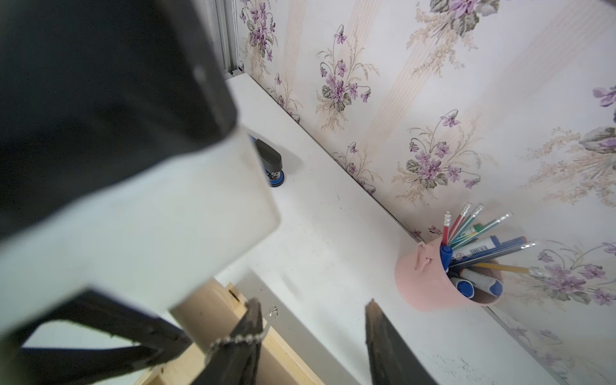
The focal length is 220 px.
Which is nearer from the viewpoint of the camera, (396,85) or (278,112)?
(396,85)

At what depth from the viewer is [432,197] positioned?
38.5 cm

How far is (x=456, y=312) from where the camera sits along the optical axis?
374 millimetres

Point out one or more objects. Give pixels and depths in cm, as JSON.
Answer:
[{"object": "pink pen cup", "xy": [439, 277], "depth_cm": 28.4}]

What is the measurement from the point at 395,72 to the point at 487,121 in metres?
0.138

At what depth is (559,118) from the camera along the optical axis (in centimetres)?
23.5

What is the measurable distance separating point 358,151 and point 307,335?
0.320m

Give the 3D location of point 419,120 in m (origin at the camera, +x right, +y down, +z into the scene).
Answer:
(0.170, -0.103, 0.336)

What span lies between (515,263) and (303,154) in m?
0.407

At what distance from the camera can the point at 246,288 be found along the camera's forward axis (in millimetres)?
326

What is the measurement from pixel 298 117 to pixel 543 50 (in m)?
0.399

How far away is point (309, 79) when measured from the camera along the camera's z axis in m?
0.442

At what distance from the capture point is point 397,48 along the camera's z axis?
30.7cm

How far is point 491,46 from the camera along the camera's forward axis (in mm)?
243

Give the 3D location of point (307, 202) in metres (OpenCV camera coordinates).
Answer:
(-0.005, 0.021, 0.416)

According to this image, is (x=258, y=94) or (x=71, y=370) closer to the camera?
(x=71, y=370)

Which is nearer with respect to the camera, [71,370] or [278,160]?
[71,370]

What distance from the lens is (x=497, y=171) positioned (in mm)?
299
